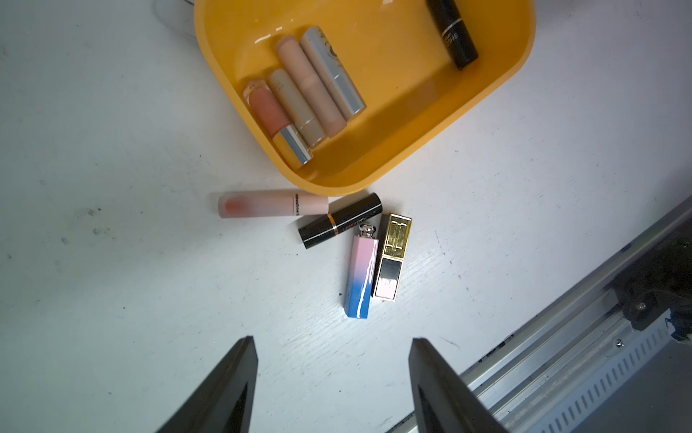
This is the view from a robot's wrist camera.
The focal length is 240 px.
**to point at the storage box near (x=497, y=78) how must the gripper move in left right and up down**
Right: 122 millimeters, then up: 90 millimeters.

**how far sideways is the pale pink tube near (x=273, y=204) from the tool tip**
Left: 58 millimeters.

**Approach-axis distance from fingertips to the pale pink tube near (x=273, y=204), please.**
About 126 millimeters.

